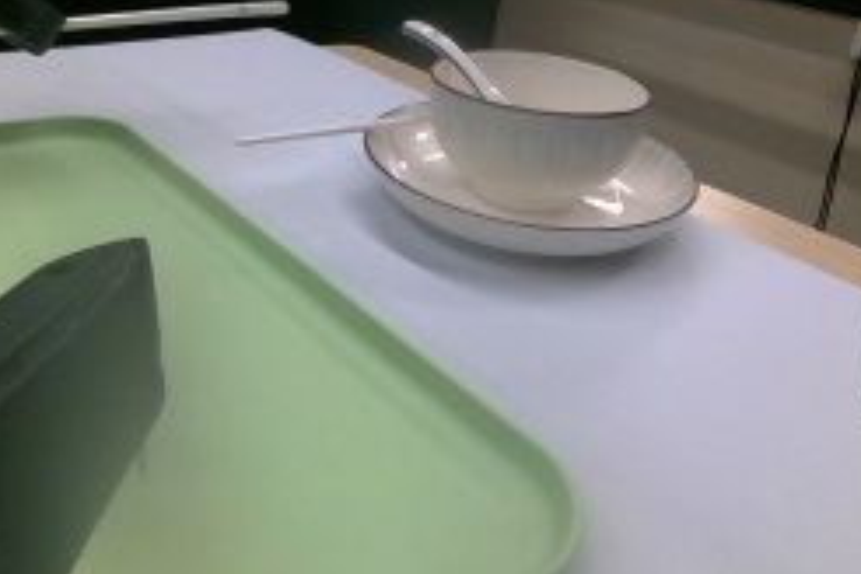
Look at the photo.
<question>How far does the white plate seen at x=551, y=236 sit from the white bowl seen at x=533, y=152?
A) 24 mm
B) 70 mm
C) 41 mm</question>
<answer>C)</answer>
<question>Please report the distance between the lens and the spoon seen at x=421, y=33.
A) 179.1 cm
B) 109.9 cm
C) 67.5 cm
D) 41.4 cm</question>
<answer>D)</answer>
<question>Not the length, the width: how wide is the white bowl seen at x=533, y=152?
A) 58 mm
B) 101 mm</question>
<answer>B)</answer>
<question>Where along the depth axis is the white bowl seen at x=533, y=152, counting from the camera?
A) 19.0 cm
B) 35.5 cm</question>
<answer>B)</answer>
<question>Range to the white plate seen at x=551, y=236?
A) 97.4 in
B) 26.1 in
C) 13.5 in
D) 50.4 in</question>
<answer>C)</answer>
